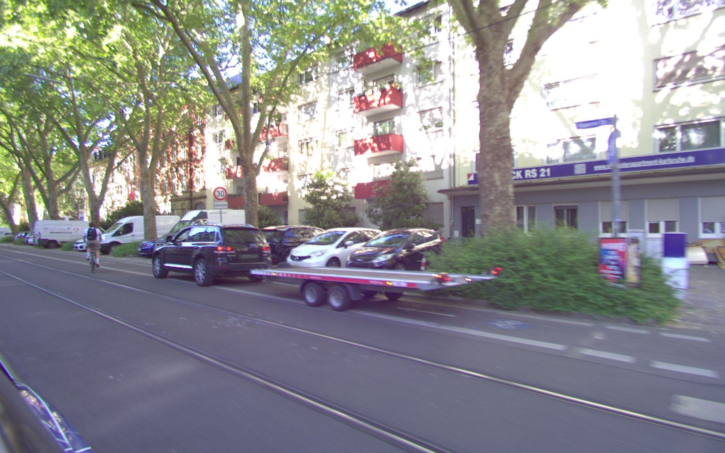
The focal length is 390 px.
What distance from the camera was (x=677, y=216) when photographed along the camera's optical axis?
52.7ft

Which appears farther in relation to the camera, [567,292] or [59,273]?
[59,273]

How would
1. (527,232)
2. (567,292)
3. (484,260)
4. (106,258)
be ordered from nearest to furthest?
(567,292)
(484,260)
(527,232)
(106,258)

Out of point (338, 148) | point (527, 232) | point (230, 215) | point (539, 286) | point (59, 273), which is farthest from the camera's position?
point (338, 148)

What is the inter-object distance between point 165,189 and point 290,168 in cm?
2407

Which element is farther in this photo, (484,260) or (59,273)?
(59,273)

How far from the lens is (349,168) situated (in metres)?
28.0

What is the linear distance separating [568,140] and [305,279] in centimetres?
1644

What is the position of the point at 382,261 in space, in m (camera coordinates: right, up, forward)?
(0.53, -0.90, 10.33)

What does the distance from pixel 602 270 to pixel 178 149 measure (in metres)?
46.4

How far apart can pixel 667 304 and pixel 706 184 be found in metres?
12.2

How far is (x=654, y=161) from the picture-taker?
15307mm

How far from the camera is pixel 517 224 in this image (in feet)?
32.9

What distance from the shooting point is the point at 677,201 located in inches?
633

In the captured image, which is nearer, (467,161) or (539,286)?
(539,286)

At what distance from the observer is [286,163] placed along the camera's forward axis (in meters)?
32.2

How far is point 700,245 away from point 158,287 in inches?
755

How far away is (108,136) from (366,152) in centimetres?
3010

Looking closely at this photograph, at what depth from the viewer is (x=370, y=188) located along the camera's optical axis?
82.1 feet

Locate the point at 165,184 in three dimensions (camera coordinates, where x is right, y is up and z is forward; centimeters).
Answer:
(-2429, 502, 4779)

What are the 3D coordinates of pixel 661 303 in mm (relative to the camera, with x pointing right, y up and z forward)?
(5088, -1275, 6679)

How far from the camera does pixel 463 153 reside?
22245 millimetres

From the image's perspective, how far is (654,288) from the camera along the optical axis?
23.5 ft
